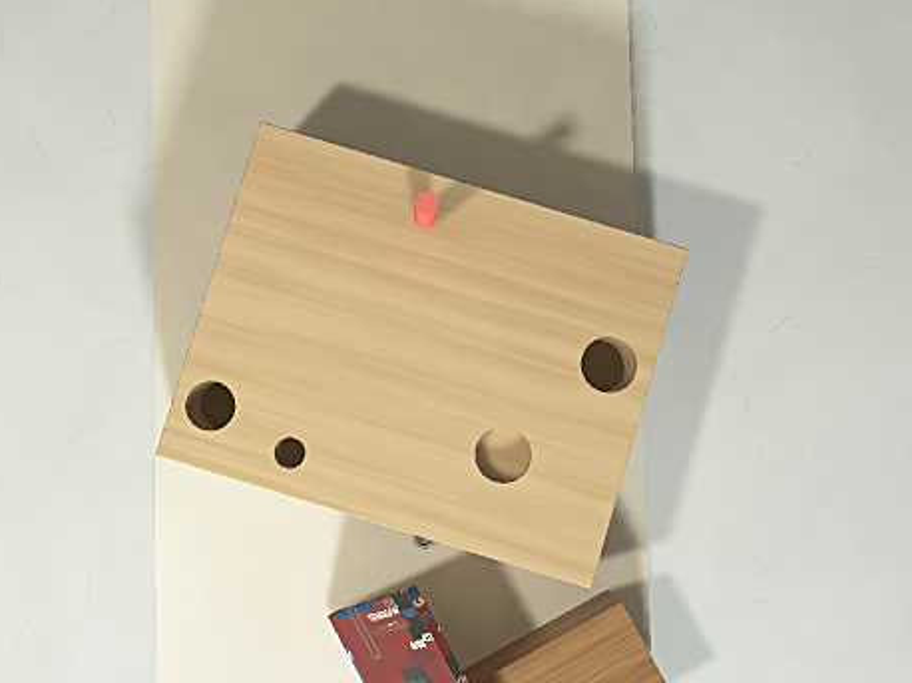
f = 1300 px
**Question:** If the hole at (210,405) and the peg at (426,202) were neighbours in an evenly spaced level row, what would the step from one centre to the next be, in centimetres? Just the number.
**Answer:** 12

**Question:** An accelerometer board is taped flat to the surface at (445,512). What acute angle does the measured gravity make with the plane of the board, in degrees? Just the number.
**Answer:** 90

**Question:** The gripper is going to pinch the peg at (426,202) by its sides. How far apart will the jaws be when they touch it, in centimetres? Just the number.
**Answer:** 1

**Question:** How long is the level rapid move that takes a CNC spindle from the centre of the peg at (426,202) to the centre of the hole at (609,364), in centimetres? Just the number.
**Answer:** 10

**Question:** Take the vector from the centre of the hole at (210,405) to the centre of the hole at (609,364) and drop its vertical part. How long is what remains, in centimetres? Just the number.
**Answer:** 16

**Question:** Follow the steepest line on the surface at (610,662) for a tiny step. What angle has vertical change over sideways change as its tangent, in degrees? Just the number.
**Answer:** 0

